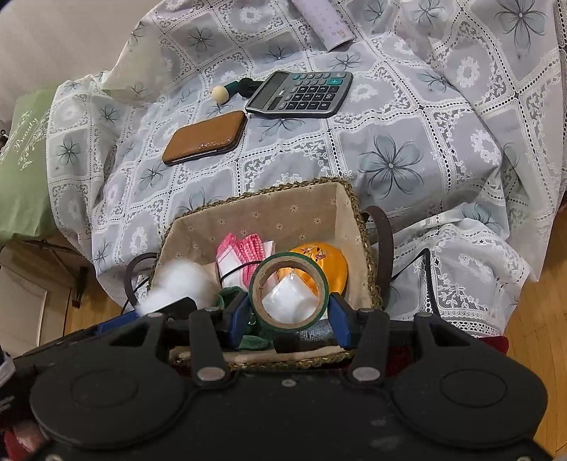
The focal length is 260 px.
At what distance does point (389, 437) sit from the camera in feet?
0.12

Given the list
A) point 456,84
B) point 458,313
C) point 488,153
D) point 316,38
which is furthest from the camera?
point 316,38

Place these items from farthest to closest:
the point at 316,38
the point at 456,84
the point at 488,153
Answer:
the point at 316,38, the point at 456,84, the point at 488,153

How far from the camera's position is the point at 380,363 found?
0.06 m

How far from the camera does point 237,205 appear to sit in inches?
12.05

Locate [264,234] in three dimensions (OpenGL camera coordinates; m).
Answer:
(-0.032, 0.000, -0.325)

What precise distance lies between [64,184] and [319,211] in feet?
1.66

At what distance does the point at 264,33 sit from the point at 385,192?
1.411 ft

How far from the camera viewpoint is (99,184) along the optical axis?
46.0cm

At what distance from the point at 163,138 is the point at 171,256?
30.8 centimetres

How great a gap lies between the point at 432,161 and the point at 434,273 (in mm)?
117

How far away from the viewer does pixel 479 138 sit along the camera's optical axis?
230mm

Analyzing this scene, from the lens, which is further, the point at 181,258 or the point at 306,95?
the point at 306,95

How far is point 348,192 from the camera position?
26.2cm

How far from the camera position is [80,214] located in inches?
17.14

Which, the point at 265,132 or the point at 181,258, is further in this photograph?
the point at 265,132

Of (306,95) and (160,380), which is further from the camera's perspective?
(306,95)

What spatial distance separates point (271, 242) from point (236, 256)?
0.04m

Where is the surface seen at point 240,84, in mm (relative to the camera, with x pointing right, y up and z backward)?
(-91, 267, -418)

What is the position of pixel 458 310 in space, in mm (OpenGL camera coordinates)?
(145, -67, -191)

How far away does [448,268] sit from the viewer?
219mm

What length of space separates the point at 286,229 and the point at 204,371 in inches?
10.48

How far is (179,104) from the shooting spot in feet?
1.75
